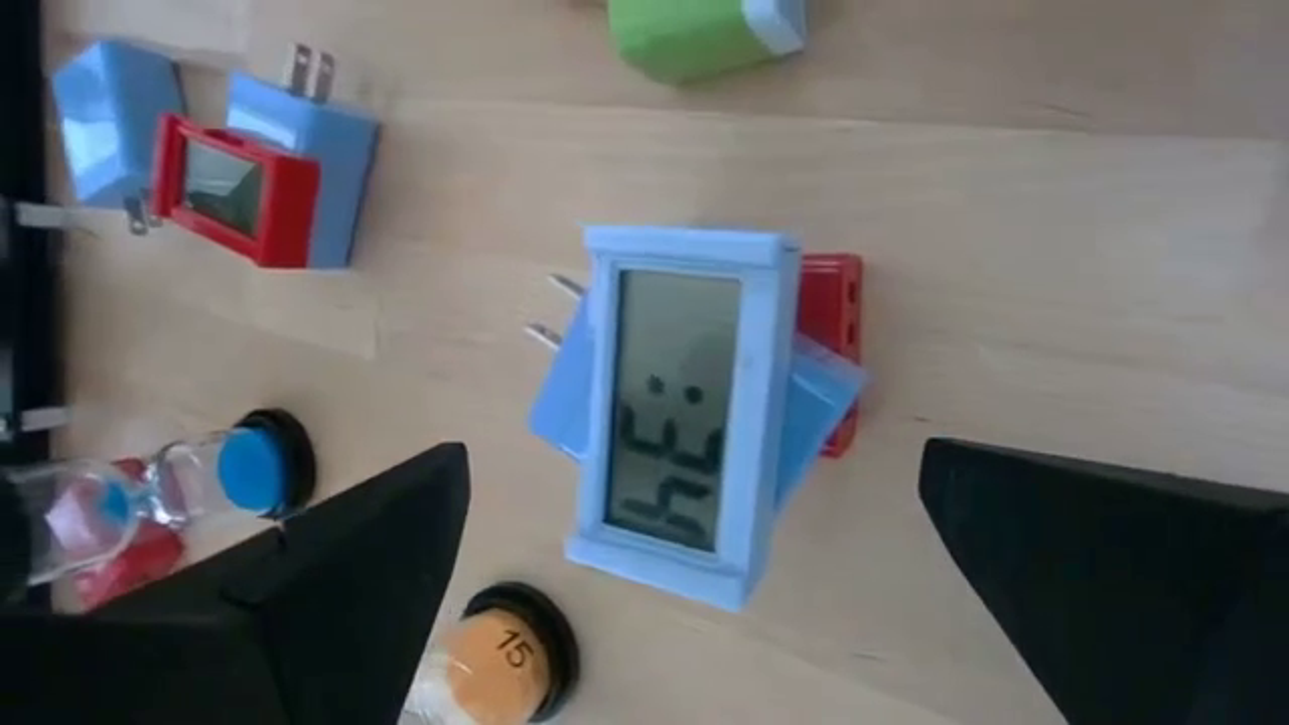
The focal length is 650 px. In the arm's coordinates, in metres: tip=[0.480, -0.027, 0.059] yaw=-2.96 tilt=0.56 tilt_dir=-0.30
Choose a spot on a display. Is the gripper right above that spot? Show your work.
Display: pixel (675, 411)
Where the gripper would land: (710, 469)
Gap right in the image ≈ -0.006 m
Gap up in the image ≈ 0.009 m
Image right, in the arm's axes = (cos(yaw), sin(yaw)) = (cos(-2.96), sin(-2.96)) = (-0.984, -0.181)
Image up, in the arm's axes = (-sin(yaw), cos(yaw)) = (0.181, -0.984)
Move = gap right * image right + gap up * image up = -0.006 * (-0.984, -0.181) + 0.009 * (0.181, -0.984) = (0.008, -0.008) m
New position = tip + move = (0.480, -0.027) + (0.008, -0.008) = (0.488, -0.035) m
Distance to move = sqrt(0.008^2 + (-0.008)^2) = 0.011 m
Lined up (within 0.02 m)? 0.011 < 0.02, so yes
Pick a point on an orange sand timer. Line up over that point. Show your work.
Orange sand timer: pixel (504, 645)
Where the gripper would land: (710, 469)
Gap right in the image ≈ -0.084 m
Gap up in the image ≈ -0.077 m
Image right, in the arm's axes = (cos(yaw), sin(yaw)) = (cos(-2.96), sin(-2.96)) = (-0.984, -0.181)
Image up, in the arm's axes = (-sin(yaw), cos(yaw)) = (0.181, -0.984)
Move = gap right * image right + gap up * image up = -0.084 * (-0.984, -0.181) + (-0.077) * (0.181, -0.984) = (0.069, 0.091) m
New position = tip + move = (0.480, -0.027) + (0.069, 0.091) = (0.549, 0.064) m
Distance to move = sqrt(0.069^2 + 0.091^2) = 0.114 m
Already lined up (within 0.02 m)? 0.114 >= 0.02, so no
